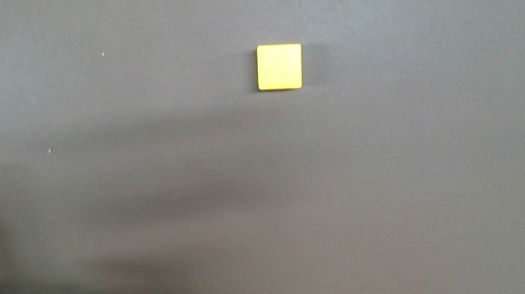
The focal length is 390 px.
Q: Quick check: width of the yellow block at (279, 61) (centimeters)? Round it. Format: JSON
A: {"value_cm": 5}
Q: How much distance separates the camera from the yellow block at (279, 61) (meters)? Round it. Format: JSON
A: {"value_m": 0.46}
